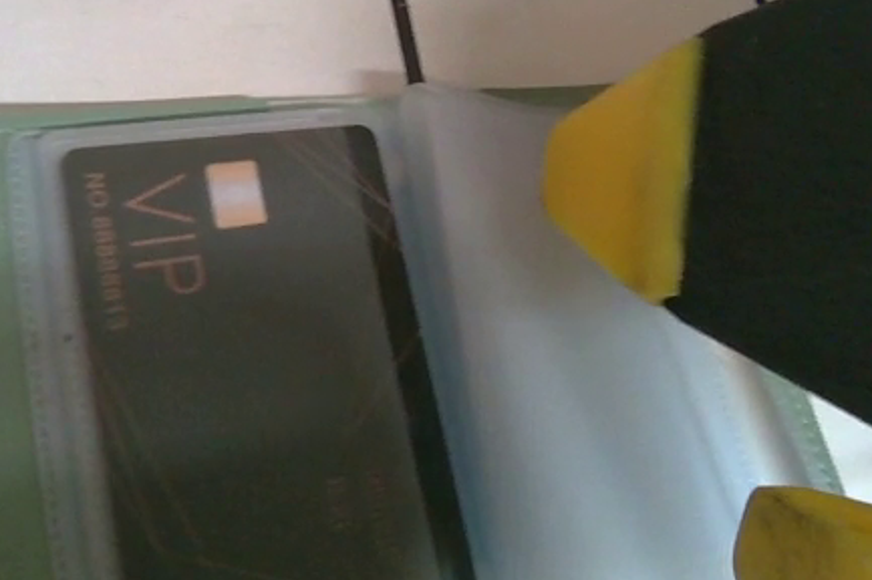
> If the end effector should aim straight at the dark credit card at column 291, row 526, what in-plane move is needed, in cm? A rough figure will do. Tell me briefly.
1 centimeter left and 2 centimeters down.
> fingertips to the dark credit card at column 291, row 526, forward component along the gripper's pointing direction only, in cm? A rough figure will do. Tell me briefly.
2 centimeters in the pointing direction.
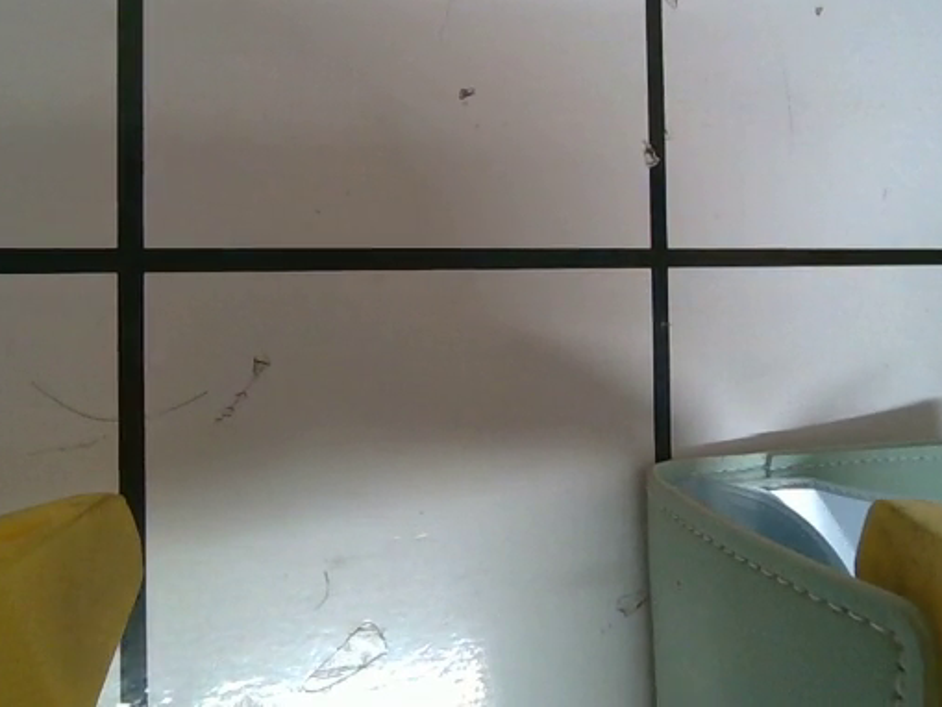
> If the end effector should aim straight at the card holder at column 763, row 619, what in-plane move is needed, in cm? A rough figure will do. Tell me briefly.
4 centimeters right and 2 centimeters down.
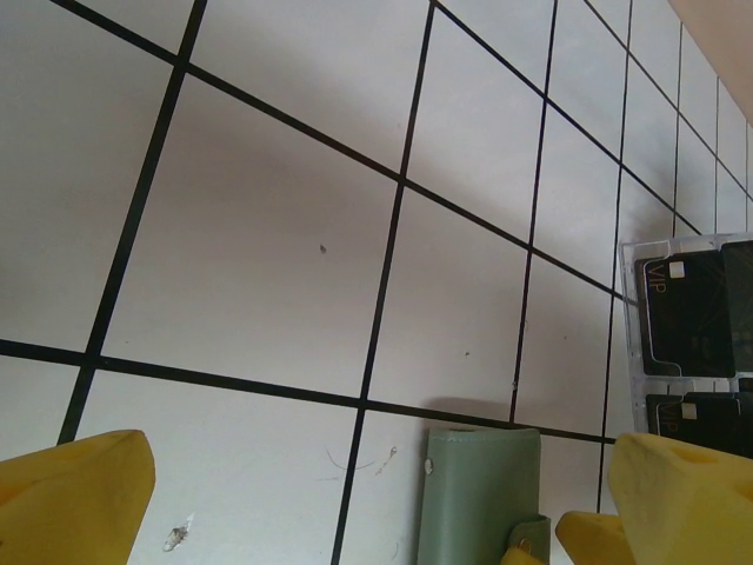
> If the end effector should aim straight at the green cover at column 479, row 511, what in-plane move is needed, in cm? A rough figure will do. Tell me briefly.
4 centimeters right and 11 centimeters down.
